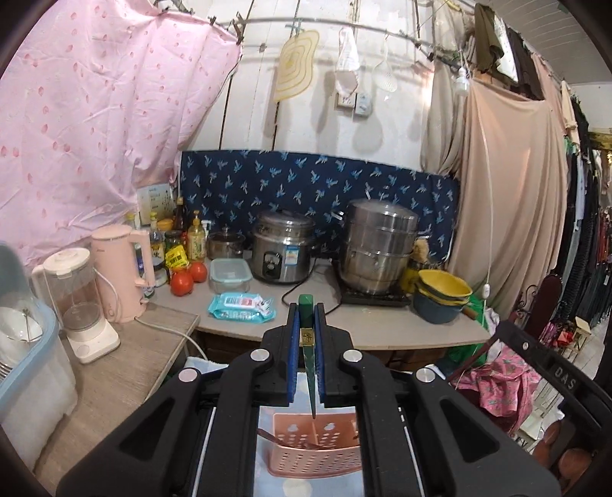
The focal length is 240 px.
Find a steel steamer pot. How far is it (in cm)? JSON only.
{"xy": [377, 249], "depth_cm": 77.7}
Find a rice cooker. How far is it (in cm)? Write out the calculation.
Location: (281, 249)
Opposite edges: (252, 245), (311, 250)
Size in pixels = sqrt((311 - 252)^2 + (250 - 245)^2) = 59 px
True size: about 22.5 cm
Distance = focal length * true size / size in pixels = 240 * 22.5 / 59 = 91.5 cm
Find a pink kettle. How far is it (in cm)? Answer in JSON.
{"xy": [120, 267], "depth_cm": 45.2}
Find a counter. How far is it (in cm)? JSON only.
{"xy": [382, 325], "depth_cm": 73.0}
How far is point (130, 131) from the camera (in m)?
0.61
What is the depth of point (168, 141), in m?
0.82
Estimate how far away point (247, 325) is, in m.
0.64
